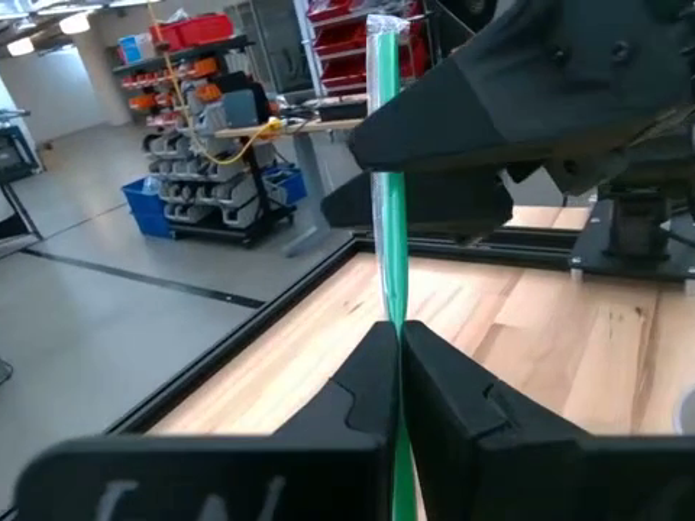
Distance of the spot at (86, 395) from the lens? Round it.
2.1 m
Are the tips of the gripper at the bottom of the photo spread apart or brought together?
Brought together
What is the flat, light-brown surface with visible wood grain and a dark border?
It is a wooden tabletop.
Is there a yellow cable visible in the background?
Yes, a yellow cable hangs near the workbench in the background.
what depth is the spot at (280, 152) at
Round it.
3.9 m
